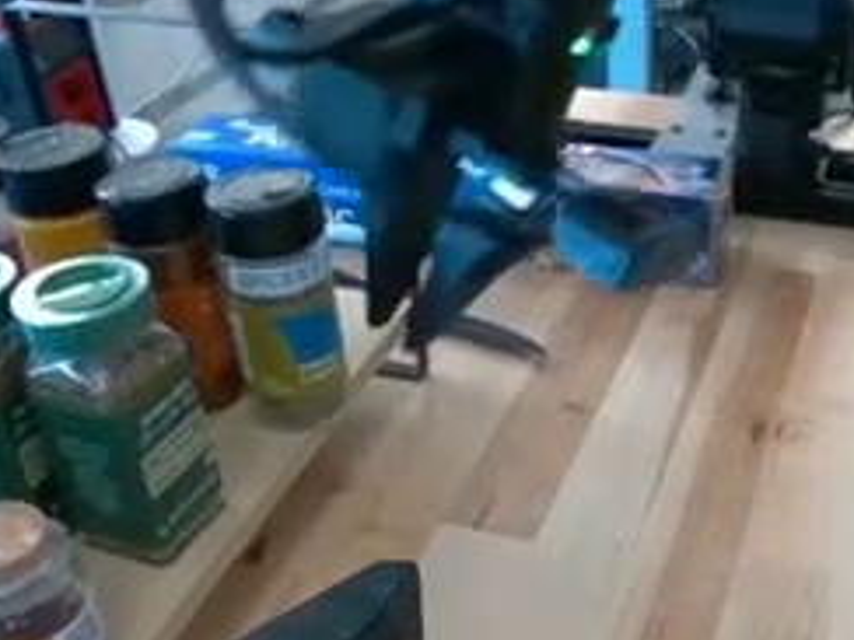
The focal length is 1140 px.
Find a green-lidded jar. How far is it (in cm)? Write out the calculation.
Pixel: (113, 368)
Endpoints: (78, 261), (160, 561)
Size in the image = sqrt((160 - 78)**2 + (561 - 261)**2) = 311 px
True size ~ 11.2 cm
Depth = focal length * true size / size in the image = 1140 * 11.2 / 311 = 41.1 cm
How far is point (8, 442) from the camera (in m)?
0.396
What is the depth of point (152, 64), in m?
3.445
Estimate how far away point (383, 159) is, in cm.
36.5
